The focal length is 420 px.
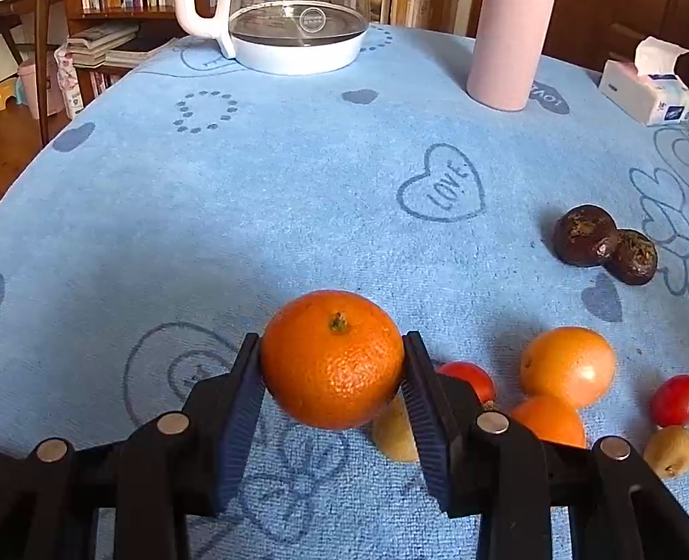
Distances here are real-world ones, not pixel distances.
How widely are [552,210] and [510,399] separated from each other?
14.8cm

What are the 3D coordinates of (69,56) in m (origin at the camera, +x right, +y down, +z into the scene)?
(-1.251, -0.978, 1.398)

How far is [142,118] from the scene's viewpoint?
277 mm

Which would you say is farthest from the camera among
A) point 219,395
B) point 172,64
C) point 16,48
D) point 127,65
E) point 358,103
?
point 16,48

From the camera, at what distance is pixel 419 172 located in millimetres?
269

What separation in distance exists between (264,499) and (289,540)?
0.059ft

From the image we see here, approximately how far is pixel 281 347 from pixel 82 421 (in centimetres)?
10.6

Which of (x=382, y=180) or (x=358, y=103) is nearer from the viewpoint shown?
(x=382, y=180)

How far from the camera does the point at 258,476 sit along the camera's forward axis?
0.463ft

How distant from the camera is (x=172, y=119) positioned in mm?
279

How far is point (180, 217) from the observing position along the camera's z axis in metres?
0.22

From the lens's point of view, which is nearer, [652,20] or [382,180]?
[382,180]

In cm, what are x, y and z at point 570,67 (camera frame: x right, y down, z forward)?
(31.1, -27.8, 45.4)

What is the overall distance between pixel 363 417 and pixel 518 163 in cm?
25.1

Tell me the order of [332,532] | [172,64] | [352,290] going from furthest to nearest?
1. [172,64]
2. [352,290]
3. [332,532]

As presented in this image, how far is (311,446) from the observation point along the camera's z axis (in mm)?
152

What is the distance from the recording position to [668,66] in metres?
0.37

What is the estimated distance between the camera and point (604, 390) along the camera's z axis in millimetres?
153

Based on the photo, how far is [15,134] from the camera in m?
1.62

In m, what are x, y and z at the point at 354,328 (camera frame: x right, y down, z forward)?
(0.003, 0.012, 0.105)

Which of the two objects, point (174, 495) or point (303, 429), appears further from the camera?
point (303, 429)

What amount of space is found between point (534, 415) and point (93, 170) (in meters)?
0.28

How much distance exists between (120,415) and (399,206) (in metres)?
0.19
